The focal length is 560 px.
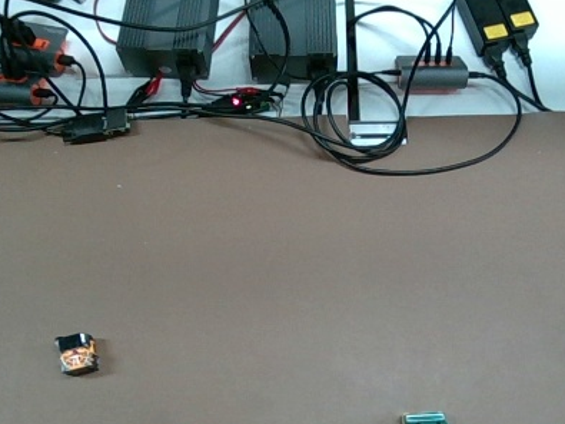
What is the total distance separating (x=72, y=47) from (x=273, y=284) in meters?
0.468

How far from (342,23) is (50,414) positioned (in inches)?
26.01

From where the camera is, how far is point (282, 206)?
2.370ft

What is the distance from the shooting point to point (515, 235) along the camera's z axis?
690 millimetres

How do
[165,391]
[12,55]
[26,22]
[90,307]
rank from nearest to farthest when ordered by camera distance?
[165,391], [90,307], [12,55], [26,22]

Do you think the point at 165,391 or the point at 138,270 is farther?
the point at 138,270

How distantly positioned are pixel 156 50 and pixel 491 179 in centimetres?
47.8

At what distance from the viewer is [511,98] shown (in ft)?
2.557

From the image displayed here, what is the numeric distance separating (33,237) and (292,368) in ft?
1.218

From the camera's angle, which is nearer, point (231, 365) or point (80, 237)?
point (231, 365)

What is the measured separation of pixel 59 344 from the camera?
632 mm

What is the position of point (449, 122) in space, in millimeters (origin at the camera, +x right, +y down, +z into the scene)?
(230, -122, 764)

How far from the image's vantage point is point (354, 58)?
82.1cm

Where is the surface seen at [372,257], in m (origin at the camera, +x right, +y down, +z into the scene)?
(0.113, 0.057, 0.687)

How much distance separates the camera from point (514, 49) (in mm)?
811

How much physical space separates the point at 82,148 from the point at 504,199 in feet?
1.858

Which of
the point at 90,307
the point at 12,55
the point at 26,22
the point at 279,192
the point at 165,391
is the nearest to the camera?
the point at 165,391

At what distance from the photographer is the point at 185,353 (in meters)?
0.648

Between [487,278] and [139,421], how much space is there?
1.465 feet

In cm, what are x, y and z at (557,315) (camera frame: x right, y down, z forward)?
(33.3, 12.5, 64.3)

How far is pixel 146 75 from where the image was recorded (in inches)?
32.04

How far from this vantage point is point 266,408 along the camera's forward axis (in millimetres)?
615

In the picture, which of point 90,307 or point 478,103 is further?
point 478,103
